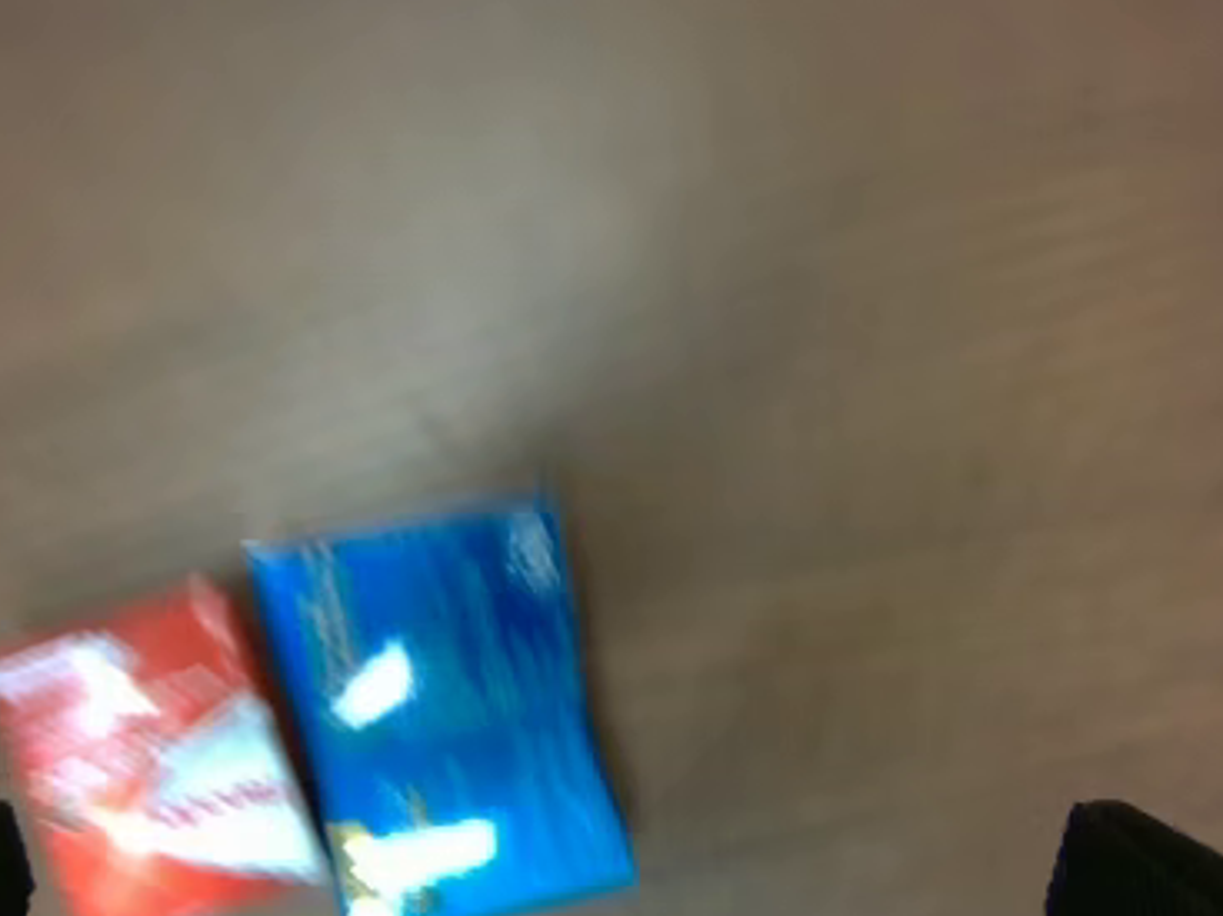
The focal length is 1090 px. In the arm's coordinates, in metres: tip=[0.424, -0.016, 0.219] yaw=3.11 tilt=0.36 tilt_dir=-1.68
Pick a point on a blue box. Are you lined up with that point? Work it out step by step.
Blue box: pixel (418, 611)
Where the gripper would land: (505, 548)
Error right in the picture: about -0.023 m
Error up in the picture: about -0.017 m
Picture right, in the arm's axes = (cos(yaw), sin(yaw)) = (cos(3.11), sin(3.11)) = (-1.000, 0.032)
Picture up, in the arm's axes = (-sin(yaw), cos(yaw)) = (-0.032, -1.000)
Move = error right * picture right + error up * picture up = -0.023 * (-1.000, 0.032) + (-0.017) * (-0.032, -1.000) = (0.024, 0.016) m
Goal = tip + move = (0.424, -0.016) + (0.024, 0.016) = (0.448, 0.000) m
Length of the move = sqrt(0.024^2 + 0.016^2) = 0.029 m
Lined up (within 0.02 m)? 0.029 >= 0.02, so no
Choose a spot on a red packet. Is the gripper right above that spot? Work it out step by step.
Red packet: pixel (168, 807)
Where the gripper would land: (505, 548)
Error right in the picture: about -0.093 m
Error up in the picture: about -0.073 m
Picture right, in the arm's axes = (cos(yaw), sin(yaw)) = (cos(3.11), sin(3.11)) = (-1.000, 0.032)
Picture up, in the arm's axes = (-sin(yaw), cos(yaw)) = (-0.032, -1.000)
Move = error right * picture right + error up * picture up = -0.093 * (-1.000, 0.032) + (-0.073) * (-0.032, -1.000) = (0.095, 0.070) m
Goal = tip + move = (0.424, -0.016) + (0.095, 0.070) = (0.519, 0.054) m
Length of the move = sqrt(0.095^2 + 0.070^2) = 0.118 m
Lined up (within 0.02 m)? 0.118 >= 0.02, so no
